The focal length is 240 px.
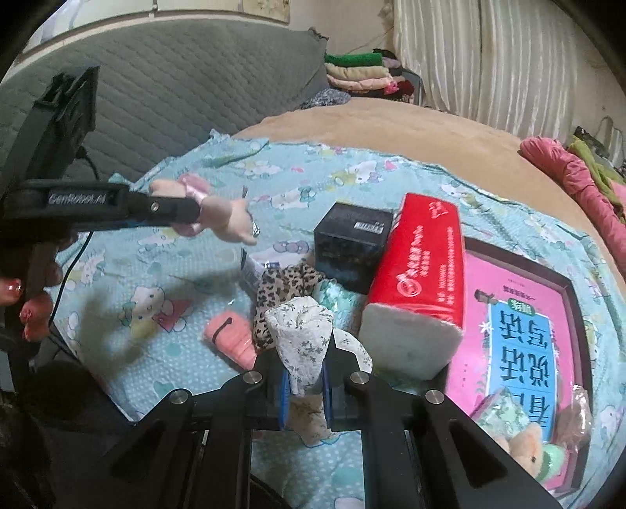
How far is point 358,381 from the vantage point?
0.252 ft

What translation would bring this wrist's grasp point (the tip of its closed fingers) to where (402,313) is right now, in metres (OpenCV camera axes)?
(0.058, -0.007, 0.015)

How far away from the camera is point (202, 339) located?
22.6 centimetres

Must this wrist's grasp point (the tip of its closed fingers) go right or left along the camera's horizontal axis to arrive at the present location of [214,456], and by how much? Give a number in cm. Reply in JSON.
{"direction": "left", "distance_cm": 2.5}

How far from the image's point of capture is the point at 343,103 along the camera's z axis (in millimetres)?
1158

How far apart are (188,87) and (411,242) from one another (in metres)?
0.84

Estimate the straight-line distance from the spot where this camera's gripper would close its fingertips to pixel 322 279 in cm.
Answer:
9.8

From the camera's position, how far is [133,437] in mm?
42

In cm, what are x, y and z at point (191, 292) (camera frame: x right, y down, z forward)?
(-14.2, 3.0, 26.8)

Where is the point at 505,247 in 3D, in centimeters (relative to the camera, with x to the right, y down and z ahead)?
(32.8, -3.5, 30.3)

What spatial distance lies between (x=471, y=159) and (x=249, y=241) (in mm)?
721

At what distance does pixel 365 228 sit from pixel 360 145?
1.499ft

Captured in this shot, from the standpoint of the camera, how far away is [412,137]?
66.7 cm

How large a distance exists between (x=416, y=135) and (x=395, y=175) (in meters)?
0.40

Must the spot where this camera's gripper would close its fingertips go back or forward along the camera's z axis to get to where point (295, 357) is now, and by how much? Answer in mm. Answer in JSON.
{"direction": "back", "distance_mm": 43}

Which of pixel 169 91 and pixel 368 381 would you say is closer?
pixel 368 381

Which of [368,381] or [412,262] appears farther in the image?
[412,262]

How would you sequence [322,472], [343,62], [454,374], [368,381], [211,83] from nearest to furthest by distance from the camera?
[368,381] → [322,472] → [454,374] → [211,83] → [343,62]

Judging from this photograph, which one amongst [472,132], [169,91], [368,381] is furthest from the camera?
[472,132]

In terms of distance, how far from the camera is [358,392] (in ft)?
0.24

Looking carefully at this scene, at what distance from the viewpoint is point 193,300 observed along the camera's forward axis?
0.26 m

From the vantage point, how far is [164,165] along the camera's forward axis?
0.52m

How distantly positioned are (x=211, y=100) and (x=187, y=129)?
0.16 meters

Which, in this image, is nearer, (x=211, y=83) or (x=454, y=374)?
(x=454, y=374)

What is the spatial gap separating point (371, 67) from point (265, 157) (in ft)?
4.97

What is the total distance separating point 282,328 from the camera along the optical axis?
86mm

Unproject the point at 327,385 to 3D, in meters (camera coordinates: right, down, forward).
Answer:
(0.007, 0.042, 0.079)
